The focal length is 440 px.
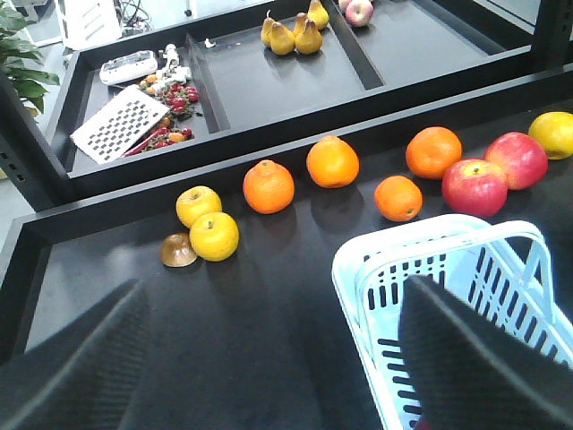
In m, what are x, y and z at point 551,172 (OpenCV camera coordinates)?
(0.462, -0.044, 0.751)

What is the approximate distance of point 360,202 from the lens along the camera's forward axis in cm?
78.6

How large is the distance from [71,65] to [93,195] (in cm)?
58.0

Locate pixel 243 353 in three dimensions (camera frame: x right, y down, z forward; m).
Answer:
(-0.046, 0.213, 0.610)

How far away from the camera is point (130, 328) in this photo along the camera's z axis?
0.342 ft

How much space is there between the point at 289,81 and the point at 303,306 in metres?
0.686

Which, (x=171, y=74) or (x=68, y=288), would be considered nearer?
(x=68, y=288)

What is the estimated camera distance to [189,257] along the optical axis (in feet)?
2.438

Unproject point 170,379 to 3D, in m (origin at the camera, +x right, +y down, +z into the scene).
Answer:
(-0.144, 0.244, 0.600)

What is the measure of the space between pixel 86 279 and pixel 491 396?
0.785 m

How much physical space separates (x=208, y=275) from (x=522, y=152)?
20.76 inches

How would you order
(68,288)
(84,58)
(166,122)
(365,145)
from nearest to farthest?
1. (68,288)
2. (365,145)
3. (166,122)
4. (84,58)

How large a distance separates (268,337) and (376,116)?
544 millimetres

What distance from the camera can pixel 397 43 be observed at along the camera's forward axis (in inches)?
46.72

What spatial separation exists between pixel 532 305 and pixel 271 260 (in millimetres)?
380

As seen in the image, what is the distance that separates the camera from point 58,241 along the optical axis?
84.5 cm

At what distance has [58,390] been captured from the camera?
73mm

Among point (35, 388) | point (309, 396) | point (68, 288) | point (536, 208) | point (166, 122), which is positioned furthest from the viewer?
point (166, 122)

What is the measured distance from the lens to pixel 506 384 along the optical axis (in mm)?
72

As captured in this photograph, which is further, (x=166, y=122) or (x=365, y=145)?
(x=166, y=122)

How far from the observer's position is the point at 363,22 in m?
1.267

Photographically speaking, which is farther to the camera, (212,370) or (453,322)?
(212,370)

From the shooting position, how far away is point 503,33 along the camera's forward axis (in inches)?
41.78
